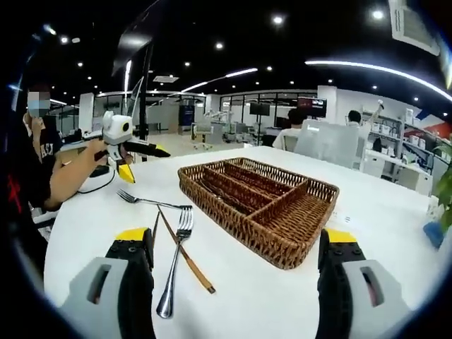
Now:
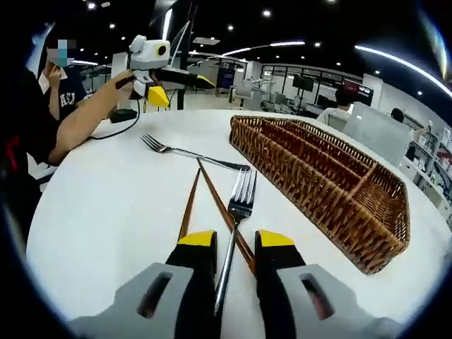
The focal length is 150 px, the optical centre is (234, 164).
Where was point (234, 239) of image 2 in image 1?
[177, 250]
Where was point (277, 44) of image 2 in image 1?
[231, 74]
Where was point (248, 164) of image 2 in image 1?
[191, 204]
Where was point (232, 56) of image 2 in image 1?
[191, 92]
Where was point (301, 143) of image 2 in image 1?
[229, 181]
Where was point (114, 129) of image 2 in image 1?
[94, 184]
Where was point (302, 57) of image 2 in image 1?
[257, 83]
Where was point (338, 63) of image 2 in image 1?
[292, 82]
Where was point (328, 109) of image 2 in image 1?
[283, 130]
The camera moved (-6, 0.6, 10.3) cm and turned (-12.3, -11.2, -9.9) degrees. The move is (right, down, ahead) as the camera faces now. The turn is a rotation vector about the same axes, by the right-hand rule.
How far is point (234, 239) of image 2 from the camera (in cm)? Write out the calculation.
In image 1: (177, 250)
Lens distortion: too large to triangulate
Depth ~ 11.8 cm
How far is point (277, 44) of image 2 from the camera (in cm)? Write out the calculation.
In image 1: (231, 74)
Lens distortion: too large to triangulate
Depth ~ 358.9 cm
